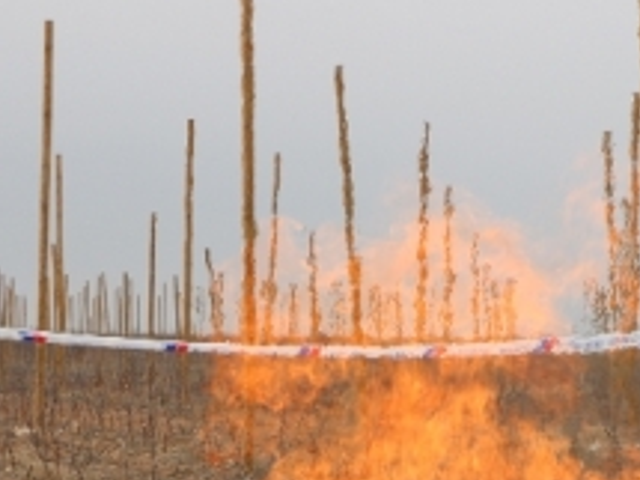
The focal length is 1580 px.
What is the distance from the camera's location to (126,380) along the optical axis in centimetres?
4230

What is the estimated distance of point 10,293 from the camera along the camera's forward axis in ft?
258

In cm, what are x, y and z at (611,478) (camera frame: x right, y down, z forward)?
(418, 343, 2229)

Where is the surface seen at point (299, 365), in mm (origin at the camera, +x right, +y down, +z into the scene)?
(-474, 2955, 37510)

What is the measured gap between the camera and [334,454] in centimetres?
2452

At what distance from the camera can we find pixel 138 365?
54514 millimetres

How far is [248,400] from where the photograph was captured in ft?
72.2

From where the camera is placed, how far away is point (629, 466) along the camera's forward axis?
23173mm

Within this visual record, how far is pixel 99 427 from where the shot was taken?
27635mm

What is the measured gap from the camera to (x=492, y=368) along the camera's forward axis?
37.7 meters

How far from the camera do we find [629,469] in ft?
74.9

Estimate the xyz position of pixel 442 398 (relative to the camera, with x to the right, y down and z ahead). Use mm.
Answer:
(2410, 3138, 31257)

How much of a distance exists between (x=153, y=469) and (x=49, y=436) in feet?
15.8
